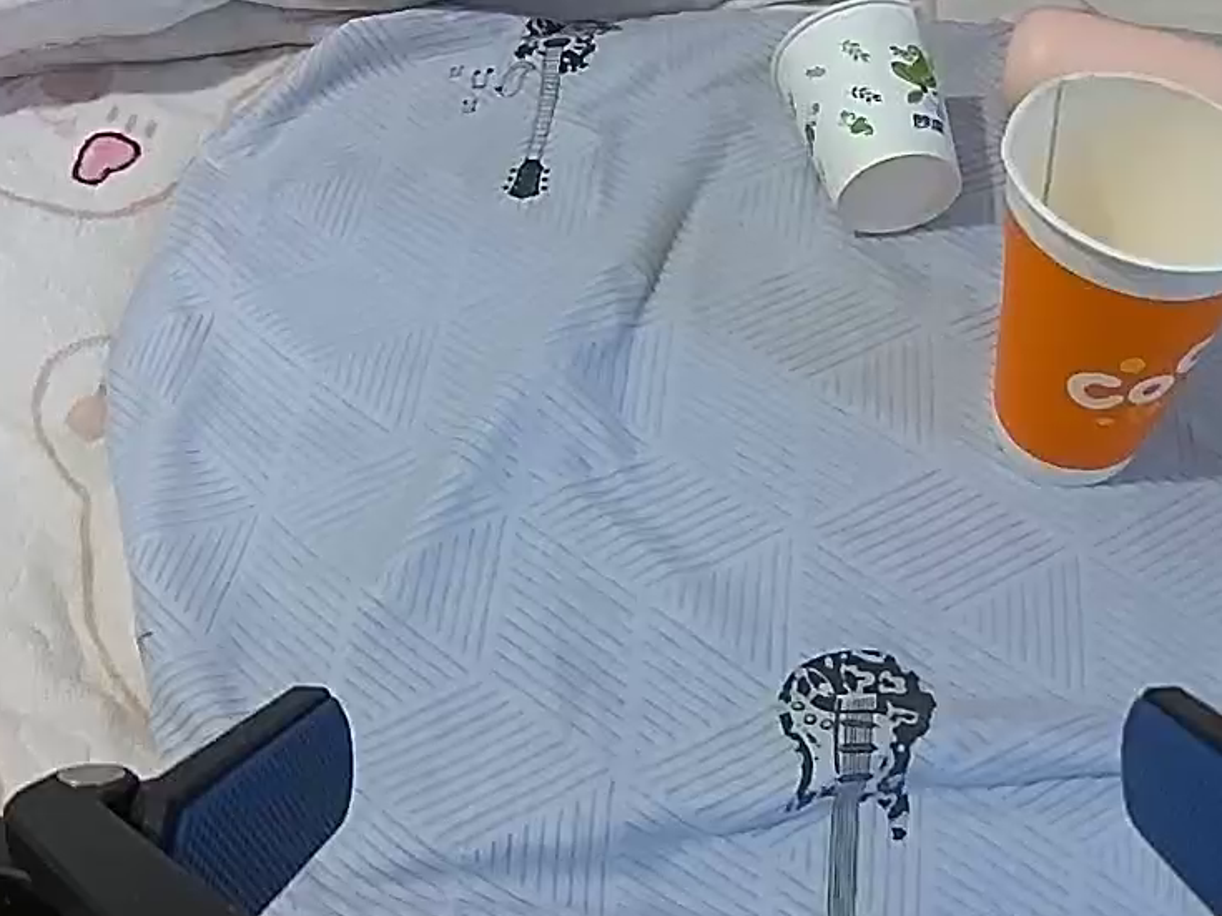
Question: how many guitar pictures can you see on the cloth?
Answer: there are two guitar pictures on the cloth.

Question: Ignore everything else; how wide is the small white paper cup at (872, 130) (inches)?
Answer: 2.3 inches

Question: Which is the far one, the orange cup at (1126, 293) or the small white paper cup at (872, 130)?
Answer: the small white paper cup

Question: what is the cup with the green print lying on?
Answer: the pale blue cloth

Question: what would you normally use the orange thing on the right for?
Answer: it's a cup, normally used for holding drinks.

